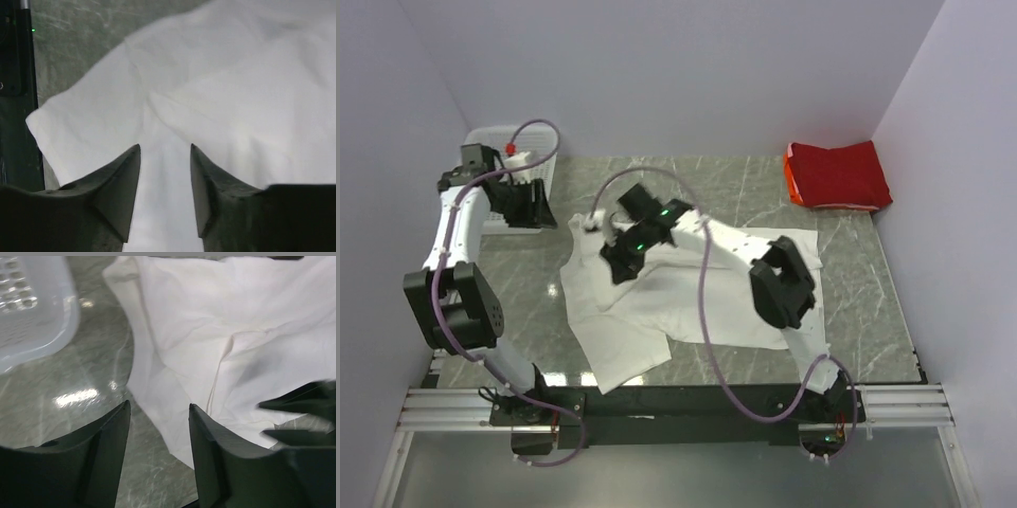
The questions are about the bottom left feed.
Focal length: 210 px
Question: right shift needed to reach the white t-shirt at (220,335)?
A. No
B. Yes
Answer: B.

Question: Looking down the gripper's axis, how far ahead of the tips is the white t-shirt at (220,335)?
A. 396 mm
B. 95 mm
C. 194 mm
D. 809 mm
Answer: C.

